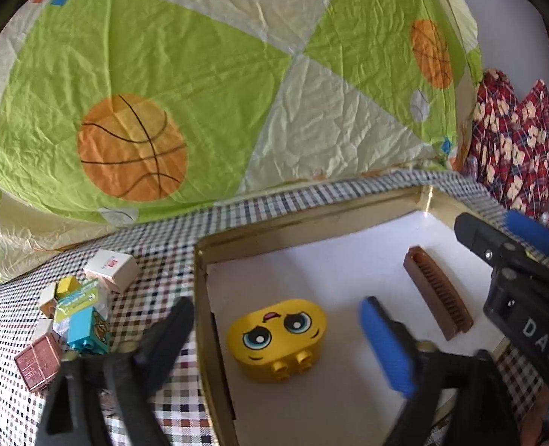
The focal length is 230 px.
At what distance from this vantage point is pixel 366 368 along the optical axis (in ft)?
0.410

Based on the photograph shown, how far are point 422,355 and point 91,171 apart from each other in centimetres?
37.0

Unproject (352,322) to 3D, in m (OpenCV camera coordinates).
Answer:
(0.060, 0.076, 0.158)

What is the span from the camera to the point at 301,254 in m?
0.230

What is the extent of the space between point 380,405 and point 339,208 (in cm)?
18.5

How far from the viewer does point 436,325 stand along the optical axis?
0.136m

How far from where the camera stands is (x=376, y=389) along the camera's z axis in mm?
110

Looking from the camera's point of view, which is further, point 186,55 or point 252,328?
point 186,55

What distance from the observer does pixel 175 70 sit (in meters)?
0.218

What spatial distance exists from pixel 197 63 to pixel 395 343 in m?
0.319

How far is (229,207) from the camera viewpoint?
1.148 feet

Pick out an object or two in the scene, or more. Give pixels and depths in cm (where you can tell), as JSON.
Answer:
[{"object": "white box", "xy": [112, 271], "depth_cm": 20.7}, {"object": "small-checked cloth", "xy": [162, 258], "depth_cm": 26.1}, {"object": "shallow gold-rimmed tray", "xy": [201, 291]}, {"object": "quilt", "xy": [215, 105], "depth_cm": 25.7}, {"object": "brown block", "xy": [39, 361]}, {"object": "teal block", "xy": [88, 331]}]

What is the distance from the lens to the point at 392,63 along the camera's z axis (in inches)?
11.22

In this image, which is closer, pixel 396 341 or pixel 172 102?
pixel 396 341

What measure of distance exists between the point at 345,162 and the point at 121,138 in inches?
13.08

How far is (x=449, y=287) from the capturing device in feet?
0.485

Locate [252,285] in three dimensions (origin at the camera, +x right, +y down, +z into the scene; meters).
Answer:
(-0.020, 0.056, 0.201)

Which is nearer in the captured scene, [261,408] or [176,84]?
[261,408]
